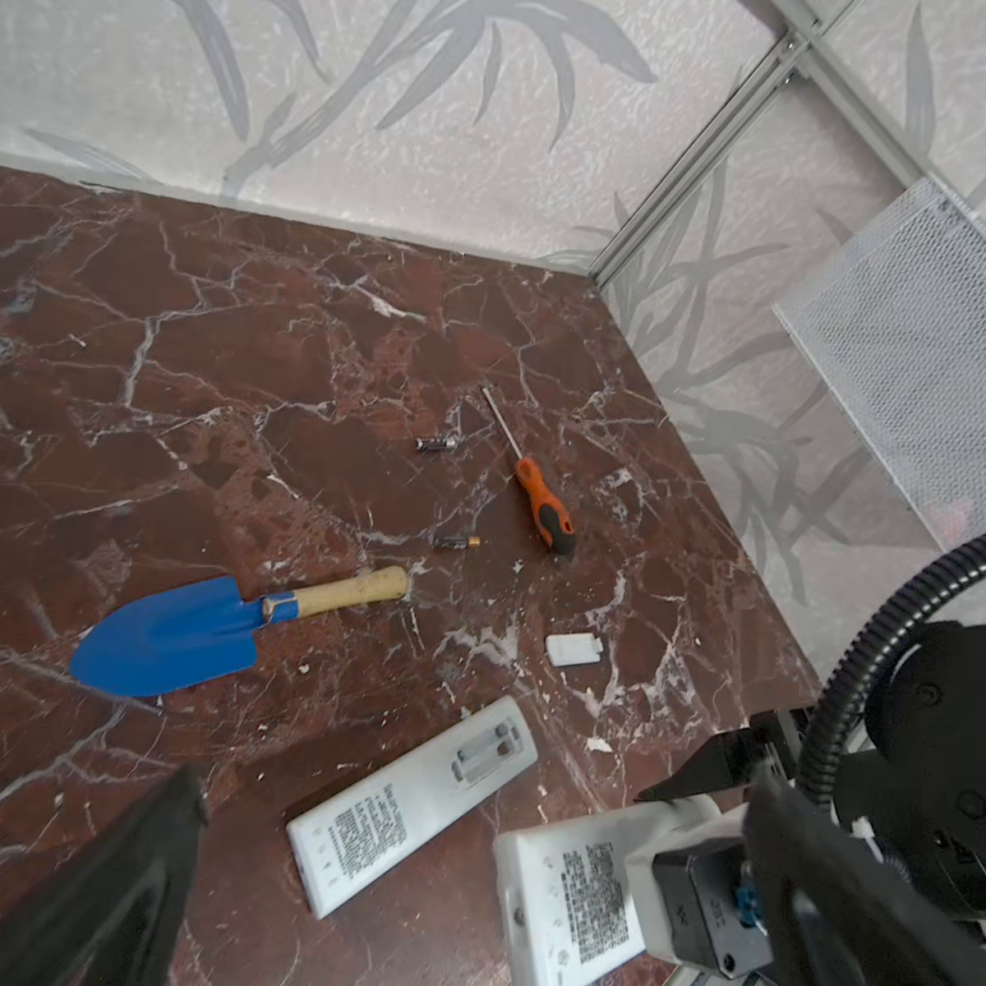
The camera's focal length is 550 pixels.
Question: If you widened the canvas to add room next to the open remote at pixel x=412, y=812 on the side away from the held remote at pixel x=566, y=896, which edge would you extend, left or right?
Answer: left

Question: To carry the held remote at pixel x=566, y=896 over to the trowel, should the arm head toward the left side of the frame?
Answer: yes

Question: If the trowel were knocked straight sideways toward the closer of the photo's left and right edges, which edge would it head for, right or left?
Answer: left

Question: When painting this scene from back to front, would the open remote at pixel x=412, y=812 be painted before the held remote at pixel x=566, y=896?
Answer: yes

